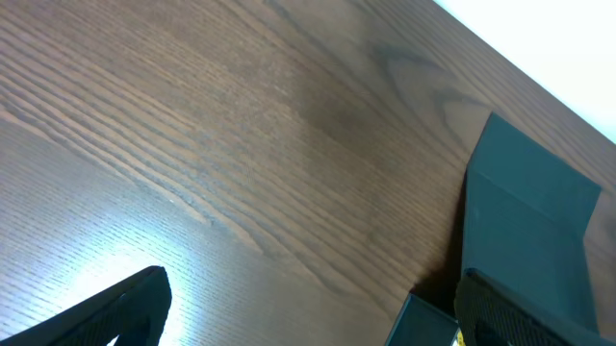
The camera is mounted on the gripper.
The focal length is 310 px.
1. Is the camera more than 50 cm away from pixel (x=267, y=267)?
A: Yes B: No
B
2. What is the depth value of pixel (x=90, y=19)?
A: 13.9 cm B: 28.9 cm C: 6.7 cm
B
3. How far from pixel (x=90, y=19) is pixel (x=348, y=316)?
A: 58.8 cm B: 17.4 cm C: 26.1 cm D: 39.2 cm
D
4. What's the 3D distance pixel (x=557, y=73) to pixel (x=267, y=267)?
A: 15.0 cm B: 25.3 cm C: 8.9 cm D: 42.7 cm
D
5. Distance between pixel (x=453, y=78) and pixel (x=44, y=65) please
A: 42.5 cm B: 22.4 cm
A
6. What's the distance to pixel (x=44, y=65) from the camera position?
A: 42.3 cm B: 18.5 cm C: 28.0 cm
C
